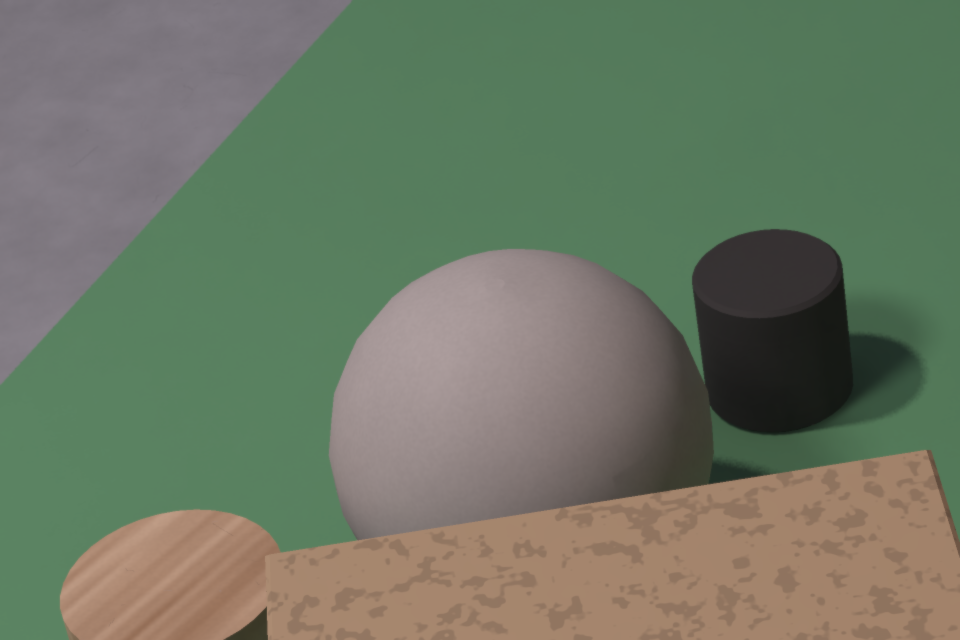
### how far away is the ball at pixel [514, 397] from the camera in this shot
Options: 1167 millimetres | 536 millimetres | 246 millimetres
536 millimetres

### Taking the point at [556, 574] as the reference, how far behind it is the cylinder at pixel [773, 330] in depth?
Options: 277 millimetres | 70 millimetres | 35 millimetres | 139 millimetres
139 millimetres

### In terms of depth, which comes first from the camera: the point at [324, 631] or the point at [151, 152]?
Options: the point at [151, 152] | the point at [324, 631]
the point at [324, 631]

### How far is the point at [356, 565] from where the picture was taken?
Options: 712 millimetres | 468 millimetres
468 millimetres

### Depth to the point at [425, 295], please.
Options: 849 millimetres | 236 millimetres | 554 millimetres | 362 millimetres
554 millimetres

